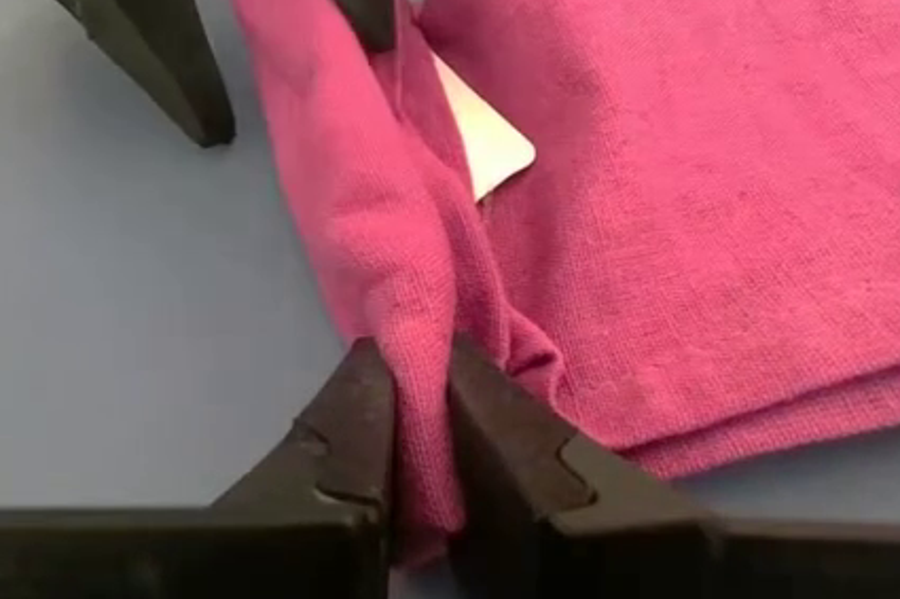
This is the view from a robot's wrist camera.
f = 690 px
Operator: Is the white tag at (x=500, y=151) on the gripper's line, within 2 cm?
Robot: No.
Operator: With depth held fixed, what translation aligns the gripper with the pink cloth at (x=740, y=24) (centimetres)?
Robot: 7.2 cm to the right, 4.9 cm up.
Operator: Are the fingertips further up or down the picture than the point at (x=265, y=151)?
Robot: Down.
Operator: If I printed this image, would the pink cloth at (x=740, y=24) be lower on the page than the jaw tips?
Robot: No.
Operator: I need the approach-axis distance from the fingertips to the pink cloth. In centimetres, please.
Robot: 5.6 cm.
